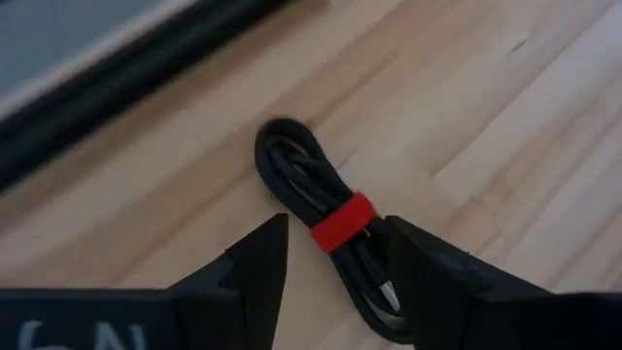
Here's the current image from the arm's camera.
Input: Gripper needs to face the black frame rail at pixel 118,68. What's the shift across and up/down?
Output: 10.3 centimetres left, then 5.4 centimetres up
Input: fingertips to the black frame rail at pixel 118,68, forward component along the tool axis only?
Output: ~6.0 centimetres
